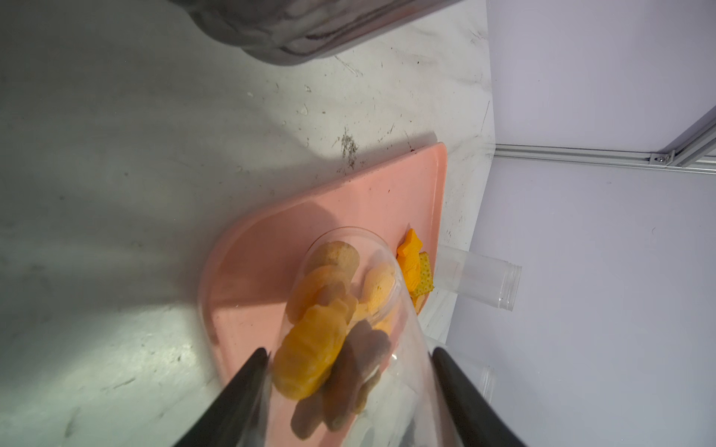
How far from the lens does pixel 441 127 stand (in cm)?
32.4

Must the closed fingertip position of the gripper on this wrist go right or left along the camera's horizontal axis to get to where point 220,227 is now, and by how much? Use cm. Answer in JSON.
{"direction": "left", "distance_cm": 5.8}

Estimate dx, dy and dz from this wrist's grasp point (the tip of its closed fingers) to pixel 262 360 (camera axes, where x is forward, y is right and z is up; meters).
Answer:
(-0.008, -0.031, 0.005)

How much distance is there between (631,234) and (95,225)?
969 millimetres

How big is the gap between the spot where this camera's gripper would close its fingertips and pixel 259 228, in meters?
0.071

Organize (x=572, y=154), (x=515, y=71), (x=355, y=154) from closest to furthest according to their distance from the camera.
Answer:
(x=355, y=154)
(x=515, y=71)
(x=572, y=154)

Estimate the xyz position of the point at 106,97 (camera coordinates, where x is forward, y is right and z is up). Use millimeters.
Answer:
(74, -73, 34)

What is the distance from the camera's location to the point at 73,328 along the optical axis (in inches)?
3.10

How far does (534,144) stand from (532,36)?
1.317 feet

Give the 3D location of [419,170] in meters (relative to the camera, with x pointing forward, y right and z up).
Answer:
(0.280, 0.075, 0.052)

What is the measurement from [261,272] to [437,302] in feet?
1.564

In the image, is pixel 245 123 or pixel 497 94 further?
pixel 497 94

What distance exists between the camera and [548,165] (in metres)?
0.750

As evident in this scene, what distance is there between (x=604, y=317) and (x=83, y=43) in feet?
3.118

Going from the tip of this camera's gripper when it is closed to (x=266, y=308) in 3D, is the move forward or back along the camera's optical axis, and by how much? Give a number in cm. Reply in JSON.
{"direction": "forward", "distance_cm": 4.2}

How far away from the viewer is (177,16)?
0.274 ft

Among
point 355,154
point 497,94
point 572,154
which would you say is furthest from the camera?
point 572,154

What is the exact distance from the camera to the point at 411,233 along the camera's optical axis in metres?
0.282

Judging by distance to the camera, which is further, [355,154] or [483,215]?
[483,215]

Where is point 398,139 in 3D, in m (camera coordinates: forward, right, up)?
(0.231, 0.042, 0.070)

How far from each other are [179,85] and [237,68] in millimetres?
24

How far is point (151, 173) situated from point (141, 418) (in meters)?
0.092

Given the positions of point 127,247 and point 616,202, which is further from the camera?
point 616,202

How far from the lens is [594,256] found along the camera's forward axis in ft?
2.174

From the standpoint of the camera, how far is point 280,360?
7.5 centimetres

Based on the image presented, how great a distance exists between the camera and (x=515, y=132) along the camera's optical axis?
2.333ft

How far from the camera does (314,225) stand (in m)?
0.157
